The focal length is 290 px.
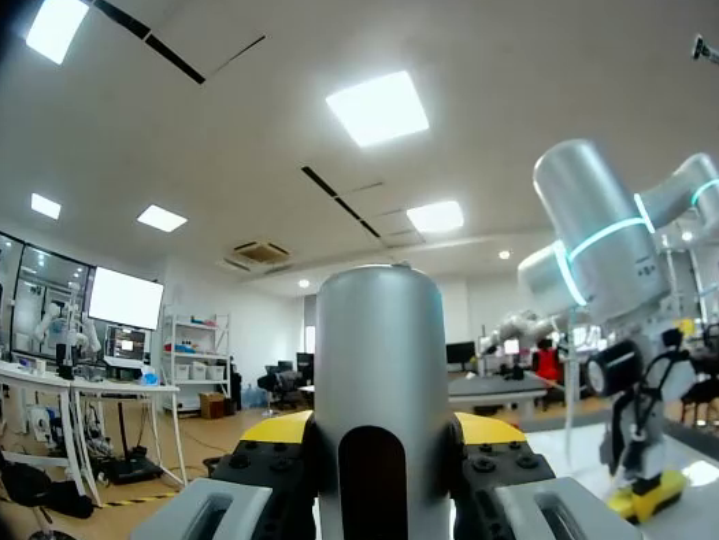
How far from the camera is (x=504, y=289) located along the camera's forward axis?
15.878 feet

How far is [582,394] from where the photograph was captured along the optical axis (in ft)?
10.732

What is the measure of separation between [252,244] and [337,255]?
1.358 metres

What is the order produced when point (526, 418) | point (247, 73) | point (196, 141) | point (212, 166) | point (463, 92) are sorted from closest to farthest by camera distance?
point (526, 418) < point (247, 73) < point (463, 92) < point (196, 141) < point (212, 166)

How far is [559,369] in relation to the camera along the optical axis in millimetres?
3417

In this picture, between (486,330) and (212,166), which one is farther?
(486,330)

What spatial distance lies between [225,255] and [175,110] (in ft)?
10.016

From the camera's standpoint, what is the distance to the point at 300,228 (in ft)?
12.225

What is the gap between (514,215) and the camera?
332.5cm

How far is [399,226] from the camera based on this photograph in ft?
12.306

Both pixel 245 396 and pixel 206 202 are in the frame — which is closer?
pixel 206 202

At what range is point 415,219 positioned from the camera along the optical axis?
3.470 metres

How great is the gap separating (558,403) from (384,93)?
184.24 inches

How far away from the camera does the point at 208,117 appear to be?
1829 mm

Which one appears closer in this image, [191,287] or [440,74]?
[440,74]

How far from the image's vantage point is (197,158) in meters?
2.256

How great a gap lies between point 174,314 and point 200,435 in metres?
1.864

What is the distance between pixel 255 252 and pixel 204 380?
2.184 meters

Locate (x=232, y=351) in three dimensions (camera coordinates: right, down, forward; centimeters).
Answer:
(-239.8, 146.0, 488.1)

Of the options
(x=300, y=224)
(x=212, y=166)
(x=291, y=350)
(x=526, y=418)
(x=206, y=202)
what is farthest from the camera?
(x=291, y=350)

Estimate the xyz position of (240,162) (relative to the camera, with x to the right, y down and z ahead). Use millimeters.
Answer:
(-1122, -1007, 2416)

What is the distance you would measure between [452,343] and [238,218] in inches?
157.52

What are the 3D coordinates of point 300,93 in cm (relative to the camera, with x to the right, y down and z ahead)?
(-44.3, -124.9, 175.8)
